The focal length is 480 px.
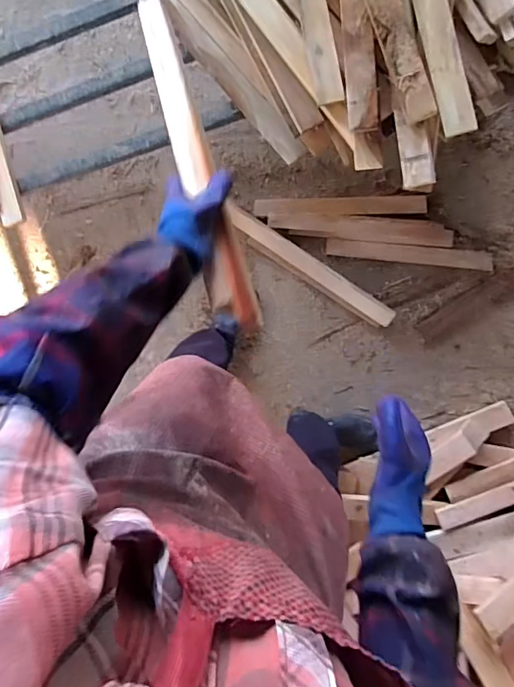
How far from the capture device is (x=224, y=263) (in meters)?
0.551

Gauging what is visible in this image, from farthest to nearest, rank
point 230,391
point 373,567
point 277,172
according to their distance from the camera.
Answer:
point 277,172 > point 230,391 > point 373,567

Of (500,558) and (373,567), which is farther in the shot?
(500,558)

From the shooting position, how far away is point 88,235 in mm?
1317

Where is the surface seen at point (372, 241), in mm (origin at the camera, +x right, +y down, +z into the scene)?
(291, -262, 1175)

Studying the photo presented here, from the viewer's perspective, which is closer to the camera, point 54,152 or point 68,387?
point 68,387

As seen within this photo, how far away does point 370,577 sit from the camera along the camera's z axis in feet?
1.672

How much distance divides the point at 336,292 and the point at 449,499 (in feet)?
1.940

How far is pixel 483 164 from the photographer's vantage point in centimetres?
116.0

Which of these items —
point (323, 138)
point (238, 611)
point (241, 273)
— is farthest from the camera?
point (323, 138)

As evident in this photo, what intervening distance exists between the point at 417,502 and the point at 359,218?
79.0 centimetres

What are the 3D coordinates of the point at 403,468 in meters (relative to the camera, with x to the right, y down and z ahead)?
(0.161, 0.133, 0.546)

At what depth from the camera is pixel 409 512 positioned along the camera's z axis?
1.757ft

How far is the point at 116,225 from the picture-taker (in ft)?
4.214

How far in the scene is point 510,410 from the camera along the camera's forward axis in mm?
1232

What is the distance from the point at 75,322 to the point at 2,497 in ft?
0.667

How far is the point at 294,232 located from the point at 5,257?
0.851m

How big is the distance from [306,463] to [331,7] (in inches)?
33.57

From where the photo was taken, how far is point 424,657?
1.443 feet

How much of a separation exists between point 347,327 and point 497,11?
0.755m

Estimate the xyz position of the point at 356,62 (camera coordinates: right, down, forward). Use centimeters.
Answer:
(18.6, -52.7, 83.0)

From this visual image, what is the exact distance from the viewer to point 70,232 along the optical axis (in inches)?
52.55
